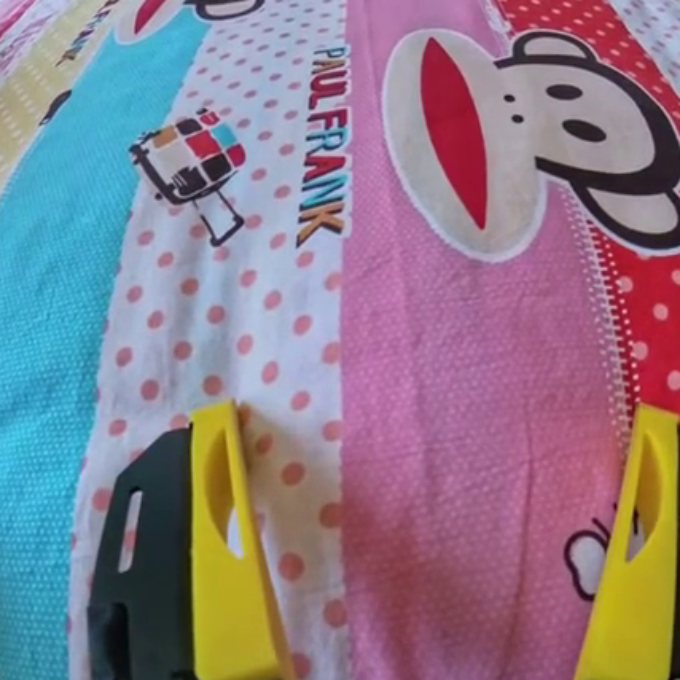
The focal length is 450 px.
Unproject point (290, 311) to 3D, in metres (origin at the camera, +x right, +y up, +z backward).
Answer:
(-0.018, 0.010, -0.162)

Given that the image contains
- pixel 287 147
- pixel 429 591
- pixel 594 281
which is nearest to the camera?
pixel 429 591

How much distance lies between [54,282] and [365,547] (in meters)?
0.17

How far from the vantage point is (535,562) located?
10.8cm

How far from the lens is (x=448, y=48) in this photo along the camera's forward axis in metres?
0.24

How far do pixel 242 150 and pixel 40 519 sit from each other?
0.588ft

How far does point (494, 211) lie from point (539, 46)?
6.20 inches

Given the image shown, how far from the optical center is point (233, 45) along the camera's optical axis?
0.887 ft

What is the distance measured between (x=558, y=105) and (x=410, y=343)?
0.537 ft

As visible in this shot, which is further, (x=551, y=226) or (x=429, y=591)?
(x=551, y=226)

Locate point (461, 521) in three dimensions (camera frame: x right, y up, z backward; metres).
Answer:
(0.034, -0.052, -0.118)

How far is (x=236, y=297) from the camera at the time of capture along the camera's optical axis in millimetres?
169

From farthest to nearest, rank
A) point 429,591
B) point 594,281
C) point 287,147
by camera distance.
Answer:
point 287,147
point 594,281
point 429,591

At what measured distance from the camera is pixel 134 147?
0.23m

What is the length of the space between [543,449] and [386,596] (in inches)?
2.56

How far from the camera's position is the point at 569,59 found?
22.5 cm

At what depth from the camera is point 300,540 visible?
12.3 centimetres

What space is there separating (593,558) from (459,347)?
7.9cm

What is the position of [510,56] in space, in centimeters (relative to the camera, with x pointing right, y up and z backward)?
(9.2, 17.3, -22.9)

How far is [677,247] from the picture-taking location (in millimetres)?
155

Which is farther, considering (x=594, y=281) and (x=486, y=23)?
(x=486, y=23)

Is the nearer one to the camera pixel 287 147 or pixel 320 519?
pixel 320 519

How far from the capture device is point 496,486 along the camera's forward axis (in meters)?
0.12
